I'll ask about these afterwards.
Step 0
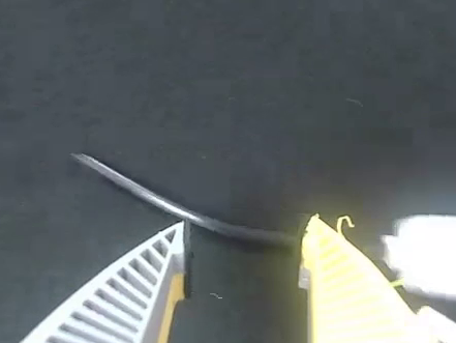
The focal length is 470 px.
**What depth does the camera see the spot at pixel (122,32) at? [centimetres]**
About 21.1 cm

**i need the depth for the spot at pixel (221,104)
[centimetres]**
About 20.8 cm

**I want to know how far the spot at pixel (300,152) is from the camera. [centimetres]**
About 20.6 cm

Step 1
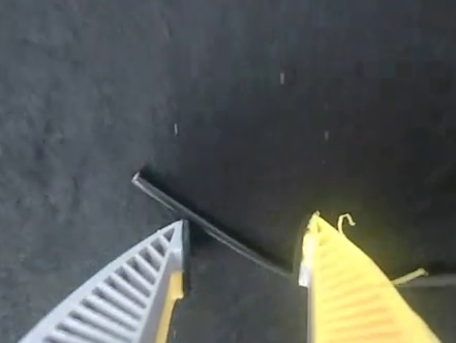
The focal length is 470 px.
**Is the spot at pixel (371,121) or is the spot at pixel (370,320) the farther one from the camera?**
The spot at pixel (371,121)

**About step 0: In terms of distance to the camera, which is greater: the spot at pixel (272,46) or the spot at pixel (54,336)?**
The spot at pixel (272,46)

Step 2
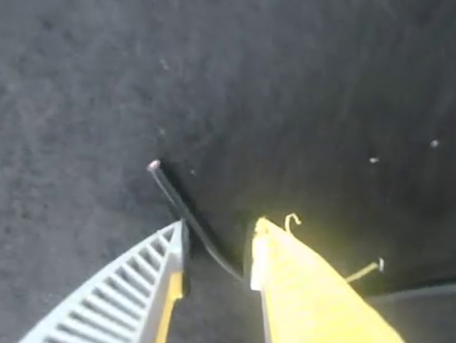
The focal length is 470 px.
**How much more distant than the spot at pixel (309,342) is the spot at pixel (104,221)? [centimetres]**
About 3.3 cm

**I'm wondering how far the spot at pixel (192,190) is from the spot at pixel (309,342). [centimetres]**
About 4.7 cm

